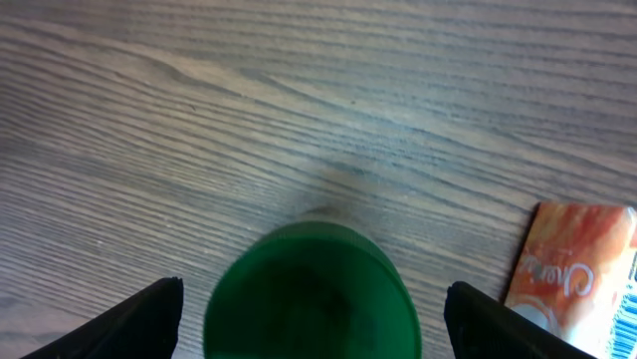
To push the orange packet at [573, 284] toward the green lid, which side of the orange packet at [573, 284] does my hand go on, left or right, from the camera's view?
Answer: Right
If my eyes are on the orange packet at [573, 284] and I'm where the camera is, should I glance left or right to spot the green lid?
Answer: Left
